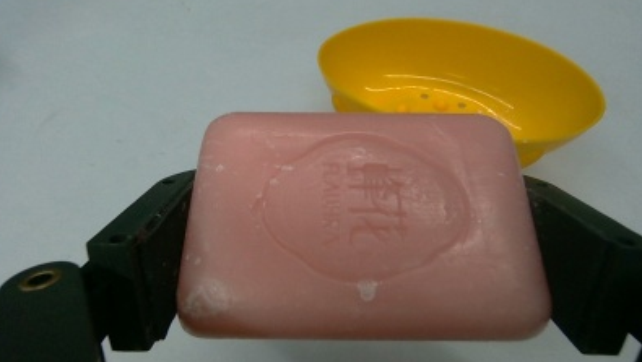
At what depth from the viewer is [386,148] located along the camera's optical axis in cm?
7.9

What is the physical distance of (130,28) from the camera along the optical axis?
31.3 centimetres

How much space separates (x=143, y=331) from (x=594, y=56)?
29.8cm

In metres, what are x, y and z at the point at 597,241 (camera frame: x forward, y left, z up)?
(0.065, -0.051, -0.011)

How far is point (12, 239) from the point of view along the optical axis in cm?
20.7

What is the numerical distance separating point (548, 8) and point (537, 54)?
0.466 ft

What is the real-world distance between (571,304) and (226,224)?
71mm

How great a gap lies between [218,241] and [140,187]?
0.563 ft

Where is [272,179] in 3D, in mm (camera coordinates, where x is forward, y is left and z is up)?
(77, 11, 0)

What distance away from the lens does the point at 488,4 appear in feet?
0.908

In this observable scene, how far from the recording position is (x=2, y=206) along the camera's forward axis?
221mm

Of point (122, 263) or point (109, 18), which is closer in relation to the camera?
point (122, 263)

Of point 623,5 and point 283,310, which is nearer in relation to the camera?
point 283,310

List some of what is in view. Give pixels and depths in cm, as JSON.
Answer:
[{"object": "dish", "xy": [465, 73], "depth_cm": 18.9}]

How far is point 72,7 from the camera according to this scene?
0.348 m

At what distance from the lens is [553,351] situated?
0.149m

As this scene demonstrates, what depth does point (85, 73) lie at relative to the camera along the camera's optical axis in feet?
0.938
